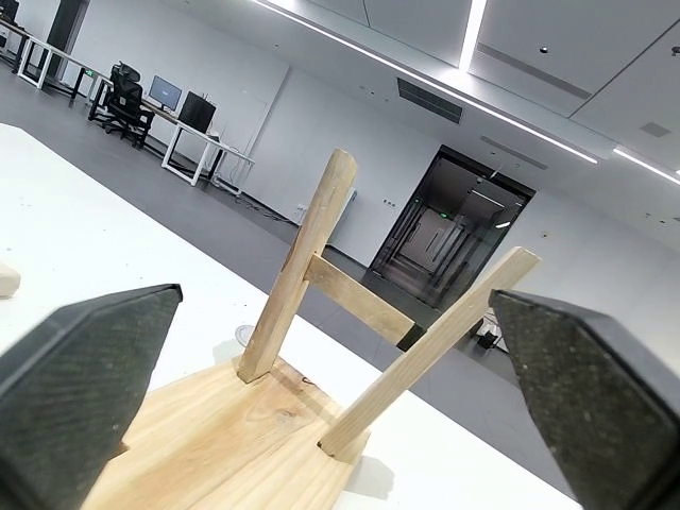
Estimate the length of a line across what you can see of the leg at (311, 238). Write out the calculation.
Physical size ~ 20.9 cm
Edge pixels: (248, 381), (349, 154)
Size in the image = sqrt((349 - 248)**2 + (381 - 154)**2) = 248 px
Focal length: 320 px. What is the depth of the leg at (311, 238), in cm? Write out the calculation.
Distance from the camera = focal length * physical size / size in the image = 320 * 20.9 / 248 = 27.0 cm
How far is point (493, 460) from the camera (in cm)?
41.5
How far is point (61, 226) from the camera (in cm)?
37.6
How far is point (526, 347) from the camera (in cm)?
7.7
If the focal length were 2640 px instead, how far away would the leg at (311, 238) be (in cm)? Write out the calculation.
Distance from the camera = focal length * physical size / size in the image = 2640 * 20.9 / 248 = 222.5 cm
